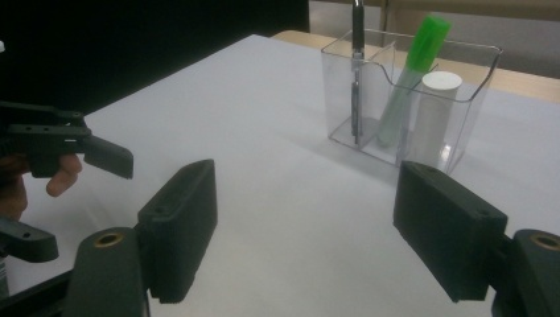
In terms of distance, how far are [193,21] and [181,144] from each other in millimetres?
848

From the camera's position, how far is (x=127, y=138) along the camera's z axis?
15.28 inches

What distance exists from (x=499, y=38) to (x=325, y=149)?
7.178 feet

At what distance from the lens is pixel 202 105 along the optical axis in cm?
42.3

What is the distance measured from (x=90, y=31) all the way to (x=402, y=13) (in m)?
1.612

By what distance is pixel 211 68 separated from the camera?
1.693ft

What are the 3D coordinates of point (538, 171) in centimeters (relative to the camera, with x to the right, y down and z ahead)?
(22.7, 1.0, 24.9)

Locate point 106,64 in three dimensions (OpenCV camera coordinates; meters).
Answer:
(-0.520, -0.288, 0.856)

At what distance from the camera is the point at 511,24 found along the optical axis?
1958mm

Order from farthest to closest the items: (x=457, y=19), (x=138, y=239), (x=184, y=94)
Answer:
(x=457, y=19) > (x=184, y=94) > (x=138, y=239)

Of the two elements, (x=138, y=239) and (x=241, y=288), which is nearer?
(x=138, y=239)

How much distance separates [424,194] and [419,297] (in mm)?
145

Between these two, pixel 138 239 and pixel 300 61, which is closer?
pixel 138 239

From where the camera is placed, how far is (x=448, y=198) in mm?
74

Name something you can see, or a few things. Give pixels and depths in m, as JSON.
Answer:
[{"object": "cylinder", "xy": [436, 112], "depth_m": 0.215}, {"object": "pen", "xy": [357, 79], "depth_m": 0.248}, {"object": "marker", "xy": [414, 73], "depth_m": 0.244}, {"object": "holder", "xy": [476, 93], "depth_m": 0.200}]

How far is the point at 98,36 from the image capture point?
32.28 inches

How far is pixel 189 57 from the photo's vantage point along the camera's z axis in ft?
3.503

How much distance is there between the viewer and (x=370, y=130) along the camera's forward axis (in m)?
0.272
